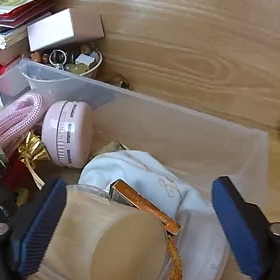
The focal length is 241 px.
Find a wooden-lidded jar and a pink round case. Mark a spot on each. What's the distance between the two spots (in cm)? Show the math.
Wooden-lidded jar: at (118, 246), depth ≈ 10.1 cm
Pink round case: at (67, 133), depth ≈ 18.9 cm
Difference in the image plane ≈ 6.7 cm
Depth difference = 18.9 − 10.1 = 8.8 cm
Distance = √(difference in the image plane² + depth difference²) = √(6.7² + 8.8²) = 11.1 cm
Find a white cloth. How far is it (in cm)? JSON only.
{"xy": [137, 168], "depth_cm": 16.5}
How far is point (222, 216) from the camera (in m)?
0.096
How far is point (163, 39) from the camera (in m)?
0.295
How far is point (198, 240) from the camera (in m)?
0.122
